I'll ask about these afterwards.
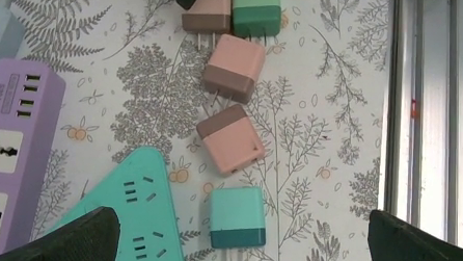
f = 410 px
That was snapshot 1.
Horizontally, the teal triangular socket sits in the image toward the left.
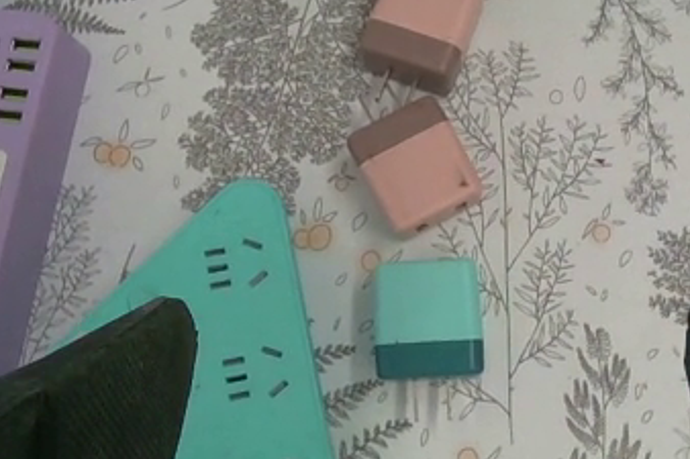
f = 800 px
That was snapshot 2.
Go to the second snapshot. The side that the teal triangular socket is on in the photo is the left.
